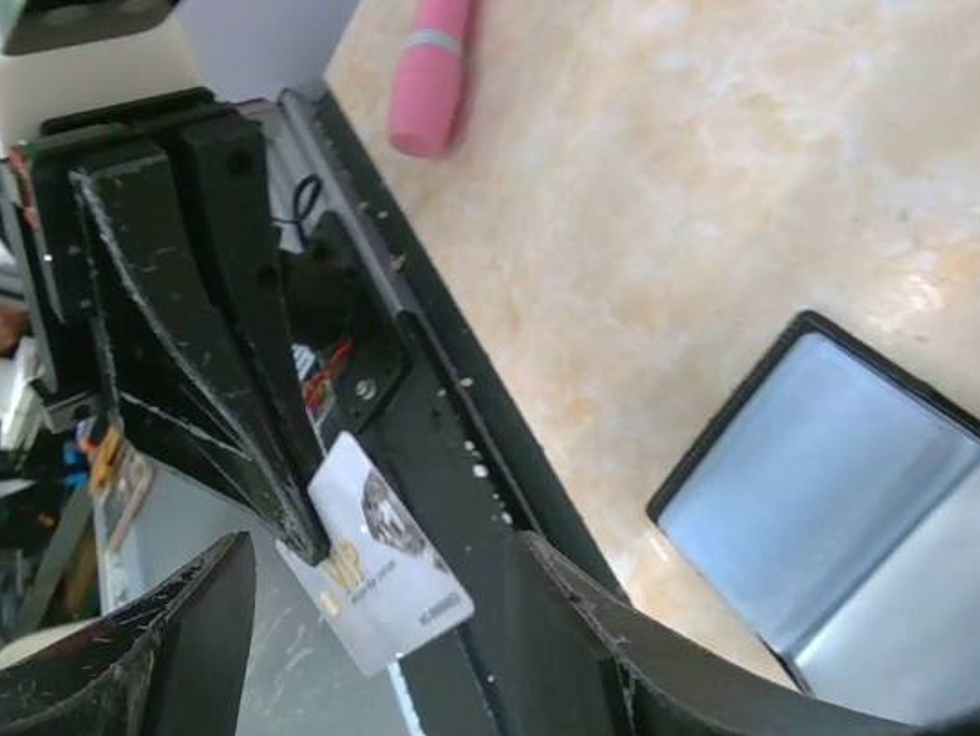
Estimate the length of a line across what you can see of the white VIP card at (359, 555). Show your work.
Physical size ≈ 5.4 cm
Endpoints: (310, 484), (422, 644)
Apparent size = √((422 - 310)² + (644 - 484)²) = 195 px
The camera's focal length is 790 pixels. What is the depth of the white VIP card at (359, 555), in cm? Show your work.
Distance = focal length × physical size / apparent size = 790 × 5.4 / 195 = 21.9 cm
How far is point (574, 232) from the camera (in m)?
0.406
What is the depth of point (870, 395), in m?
0.262
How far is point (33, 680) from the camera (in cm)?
7.9
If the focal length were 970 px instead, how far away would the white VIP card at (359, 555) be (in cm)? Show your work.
Distance = focal length × physical size / apparent size = 970 × 5.4 / 195 = 26.9 cm
